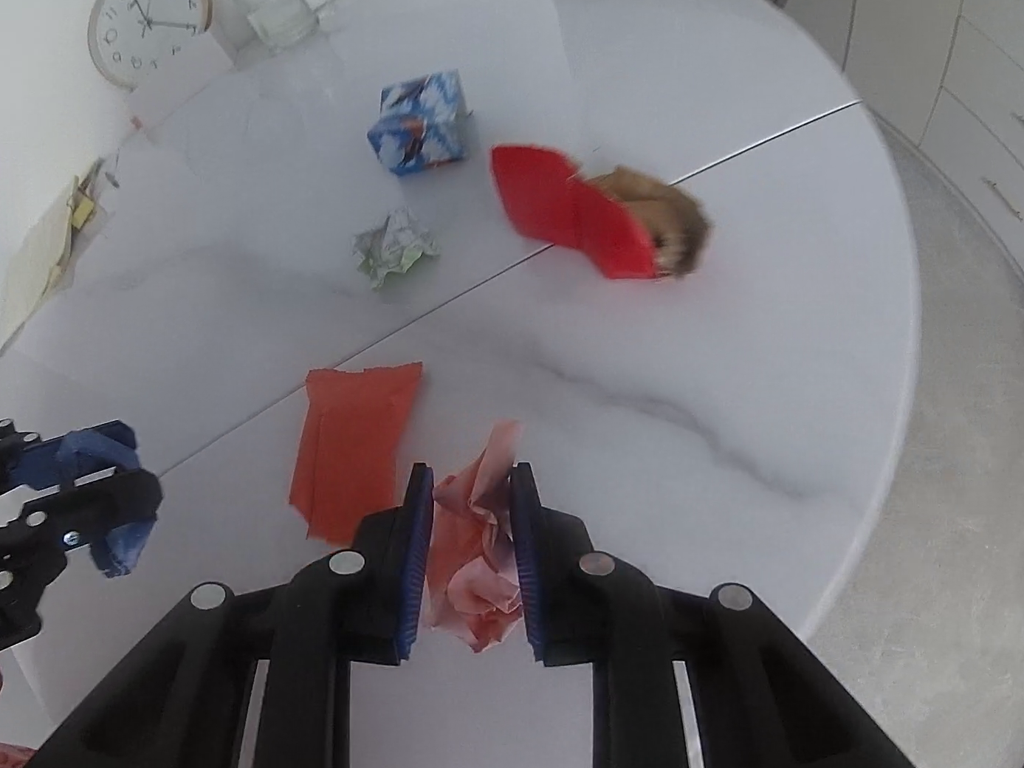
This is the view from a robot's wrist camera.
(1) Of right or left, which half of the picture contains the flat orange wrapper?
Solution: left
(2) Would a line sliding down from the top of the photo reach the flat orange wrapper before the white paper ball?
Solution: no
